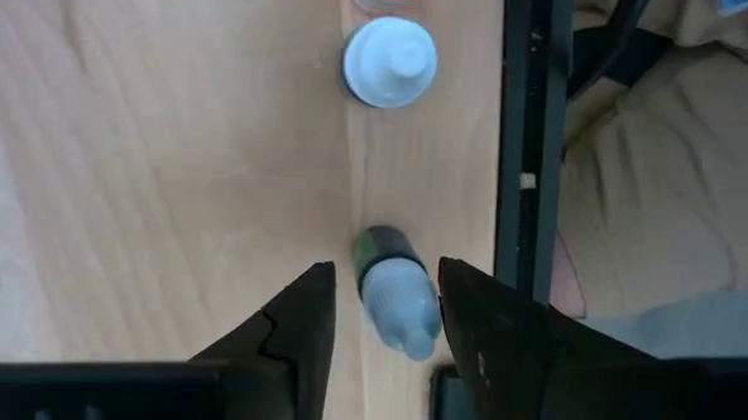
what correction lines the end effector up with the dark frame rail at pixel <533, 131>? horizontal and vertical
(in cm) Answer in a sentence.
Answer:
That's 4.4 cm to the right and 3.3 cm up.
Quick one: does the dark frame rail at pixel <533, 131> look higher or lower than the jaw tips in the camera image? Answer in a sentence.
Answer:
The dark frame rail at pixel <533, 131> is higher in the camera image.
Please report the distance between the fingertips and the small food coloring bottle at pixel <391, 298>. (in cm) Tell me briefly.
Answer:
Something like 1.4 cm.
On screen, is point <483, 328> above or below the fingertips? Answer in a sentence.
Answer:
Point <483, 328> appears below the fingertips in the picture.
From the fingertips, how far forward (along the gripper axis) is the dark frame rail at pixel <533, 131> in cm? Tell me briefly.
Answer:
2.1 cm or so.
